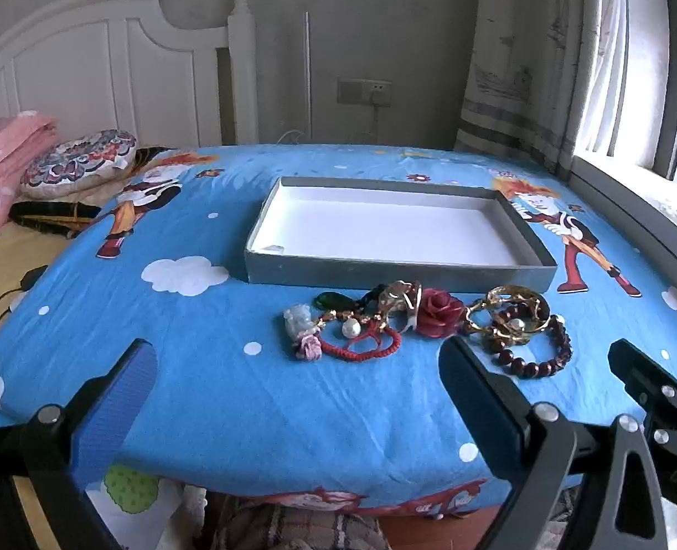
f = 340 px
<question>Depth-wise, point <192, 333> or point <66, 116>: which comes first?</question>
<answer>point <192, 333></answer>
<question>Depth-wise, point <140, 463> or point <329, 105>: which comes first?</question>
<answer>point <140, 463></answer>
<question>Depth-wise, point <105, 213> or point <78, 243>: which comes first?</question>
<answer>point <78, 243></answer>
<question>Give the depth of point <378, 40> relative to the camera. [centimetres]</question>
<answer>88.2 cm</answer>
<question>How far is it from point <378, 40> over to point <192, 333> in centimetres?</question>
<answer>103.5 cm</answer>
